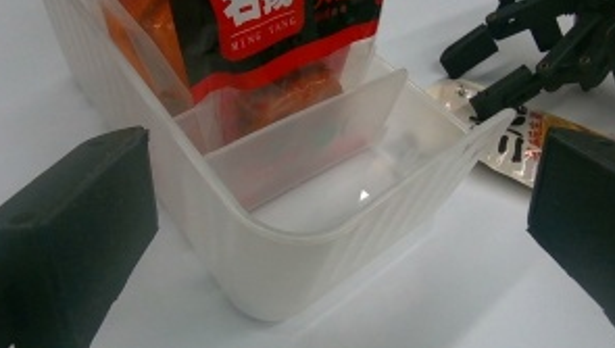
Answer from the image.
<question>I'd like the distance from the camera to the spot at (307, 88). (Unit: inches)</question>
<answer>8.0</answer>
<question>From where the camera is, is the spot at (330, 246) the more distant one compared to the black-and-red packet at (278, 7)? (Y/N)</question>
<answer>N.</answer>
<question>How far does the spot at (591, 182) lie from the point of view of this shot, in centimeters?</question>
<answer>7.7</answer>
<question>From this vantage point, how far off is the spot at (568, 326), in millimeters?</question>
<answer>225</answer>
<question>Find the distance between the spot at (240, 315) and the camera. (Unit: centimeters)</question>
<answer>20.3</answer>
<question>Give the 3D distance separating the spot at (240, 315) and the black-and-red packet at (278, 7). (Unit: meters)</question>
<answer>0.132</answer>
